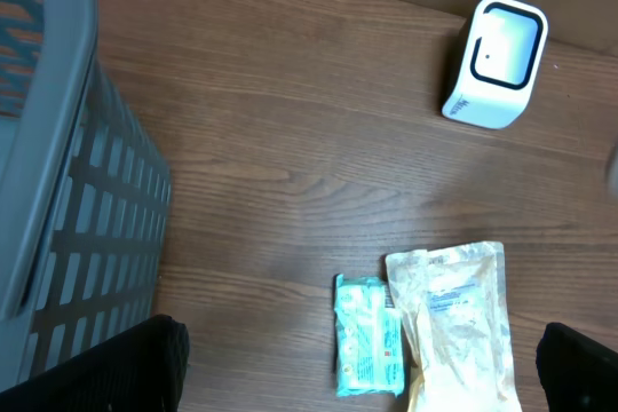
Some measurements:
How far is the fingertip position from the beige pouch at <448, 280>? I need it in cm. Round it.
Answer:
35cm.
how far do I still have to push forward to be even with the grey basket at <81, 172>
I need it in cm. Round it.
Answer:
10cm.
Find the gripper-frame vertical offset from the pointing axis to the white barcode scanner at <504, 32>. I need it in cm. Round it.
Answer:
7cm up.
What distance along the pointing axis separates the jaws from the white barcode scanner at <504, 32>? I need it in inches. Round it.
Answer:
15in.
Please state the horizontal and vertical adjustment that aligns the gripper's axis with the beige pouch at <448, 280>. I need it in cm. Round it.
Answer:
10cm right, then 19cm down.
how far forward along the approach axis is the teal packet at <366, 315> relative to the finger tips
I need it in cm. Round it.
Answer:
24cm.
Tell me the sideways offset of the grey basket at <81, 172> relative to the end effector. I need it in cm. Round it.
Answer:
14cm left.
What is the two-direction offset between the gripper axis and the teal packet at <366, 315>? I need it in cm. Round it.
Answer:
1cm right, then 21cm down.
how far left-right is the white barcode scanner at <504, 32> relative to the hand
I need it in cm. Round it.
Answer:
16cm right.
